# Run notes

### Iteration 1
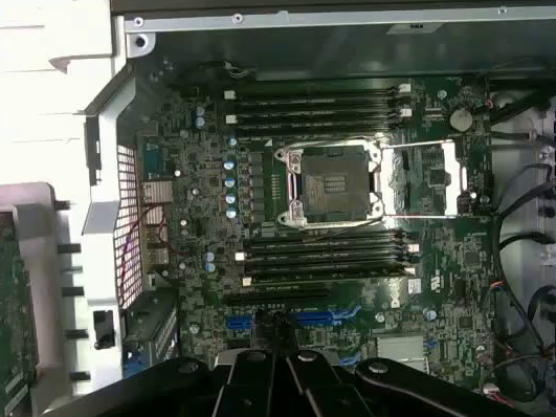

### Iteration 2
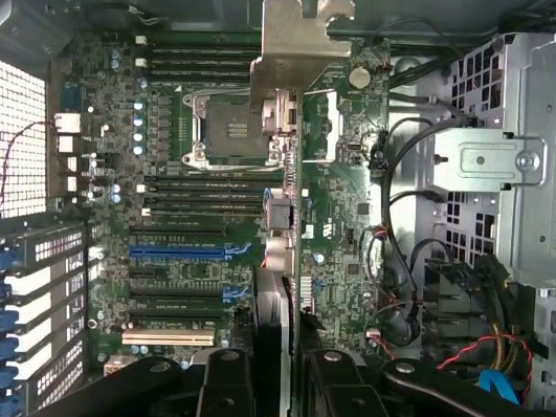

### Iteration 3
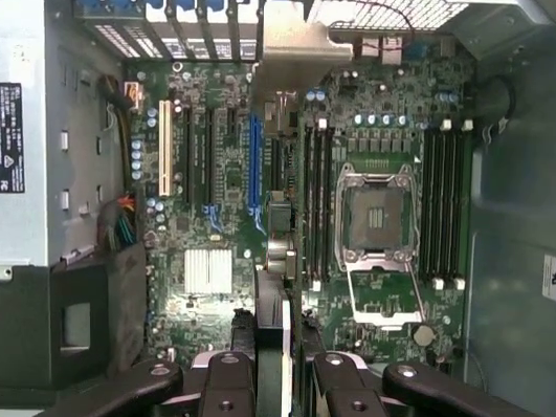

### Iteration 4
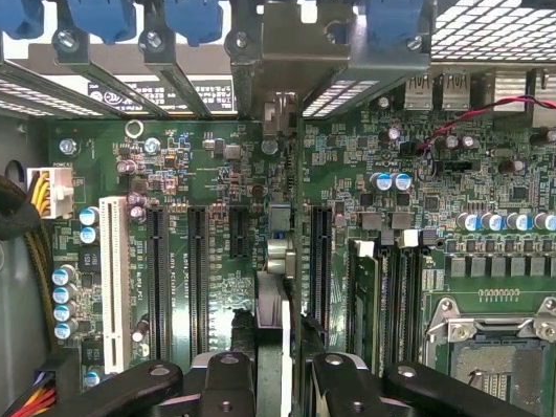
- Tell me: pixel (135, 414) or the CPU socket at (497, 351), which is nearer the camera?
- Pixel (135, 414)
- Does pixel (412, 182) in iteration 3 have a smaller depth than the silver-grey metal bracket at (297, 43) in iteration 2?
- Nope
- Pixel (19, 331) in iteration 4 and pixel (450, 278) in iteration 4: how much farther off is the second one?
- 3.5 cm
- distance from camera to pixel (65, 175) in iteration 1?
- 36.2 cm
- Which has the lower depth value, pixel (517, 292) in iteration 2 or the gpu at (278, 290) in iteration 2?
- The gpu at (278, 290) in iteration 2
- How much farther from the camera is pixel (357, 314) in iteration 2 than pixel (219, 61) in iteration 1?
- 11.8 cm
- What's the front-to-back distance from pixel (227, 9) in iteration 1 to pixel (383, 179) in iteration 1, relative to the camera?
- 15.4 cm
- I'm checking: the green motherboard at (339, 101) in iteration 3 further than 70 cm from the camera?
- Nope
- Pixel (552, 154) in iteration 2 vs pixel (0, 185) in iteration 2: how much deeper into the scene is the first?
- 5.5 cm
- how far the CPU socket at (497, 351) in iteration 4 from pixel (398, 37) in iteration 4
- 19.6 cm
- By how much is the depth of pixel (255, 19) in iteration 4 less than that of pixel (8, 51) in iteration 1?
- 25.6 cm
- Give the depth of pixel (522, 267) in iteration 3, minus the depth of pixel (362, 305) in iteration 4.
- 12.2 cm
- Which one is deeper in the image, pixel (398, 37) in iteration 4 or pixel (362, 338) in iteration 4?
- Pixel (362, 338) in iteration 4
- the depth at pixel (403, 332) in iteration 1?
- 37.5 cm
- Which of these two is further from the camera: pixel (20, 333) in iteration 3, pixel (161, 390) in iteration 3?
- Pixel (20, 333) in iteration 3
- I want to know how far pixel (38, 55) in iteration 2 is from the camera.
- 30.6 cm
